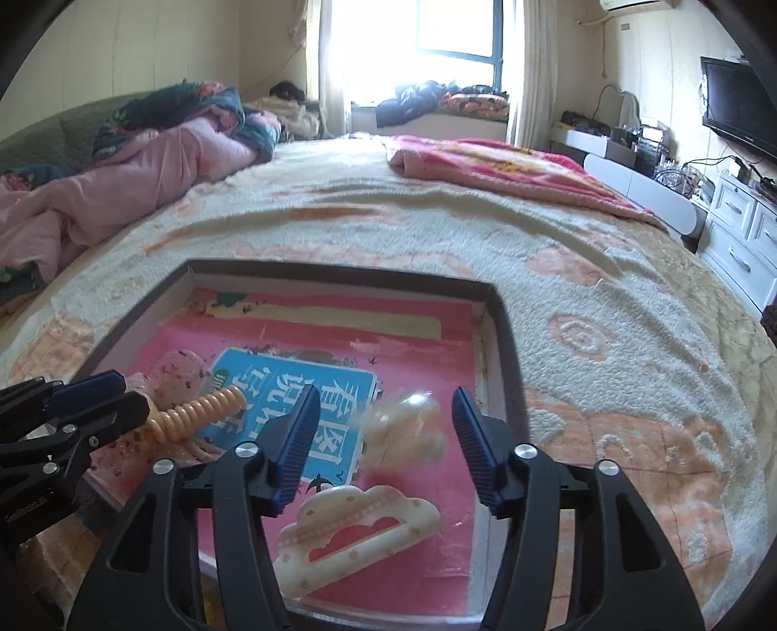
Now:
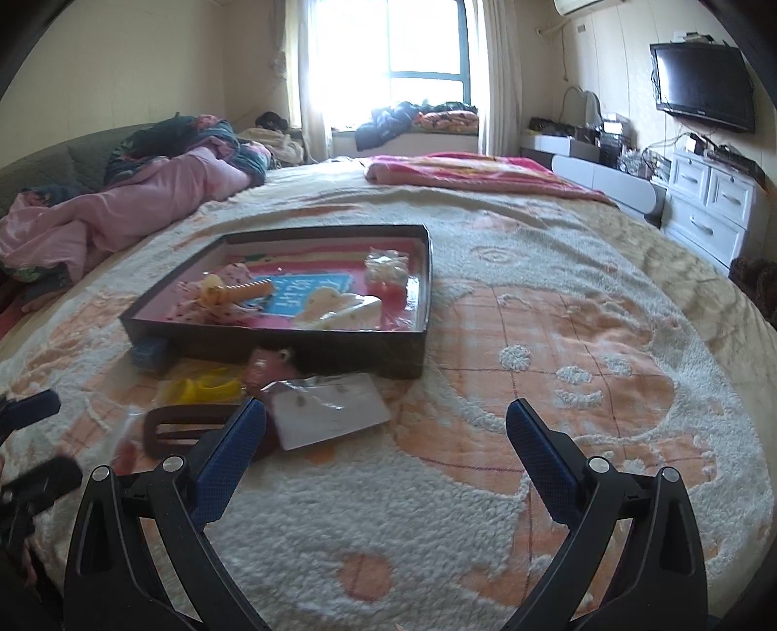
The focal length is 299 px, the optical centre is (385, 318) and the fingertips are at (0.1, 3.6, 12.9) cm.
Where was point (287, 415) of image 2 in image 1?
out of view
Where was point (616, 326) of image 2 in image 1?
[705, 473]
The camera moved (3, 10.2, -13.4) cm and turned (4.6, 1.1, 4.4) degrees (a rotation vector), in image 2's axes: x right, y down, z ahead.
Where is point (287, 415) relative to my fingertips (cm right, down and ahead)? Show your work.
In image 1: out of view, so can't triangulate
Depth ≈ 15.3 cm
Right of the camera ≈ -5.4 cm
Down from the camera ≈ 5.3 cm
From the fingertips = (right, down, depth) − fingertips = (-5.4, 5.3, 15.3) − (0.1, 3.6, 12.9) = (-5.5, 1.7, 2.4) cm
Between the fingers? no
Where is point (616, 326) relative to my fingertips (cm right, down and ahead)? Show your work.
In image 1: (705, 473)
Lens distortion: too large to triangulate
Depth ≈ 22.7 cm
Right of the camera ≈ 22.7 cm
Down from the camera ≈ 0.8 cm
From the fingertips = (right, down, depth) − fingertips = (22.7, 0.8, 22.7) − (0.1, 3.6, 12.9) = (22.6, -2.8, 9.8) cm
Between the fingers? no
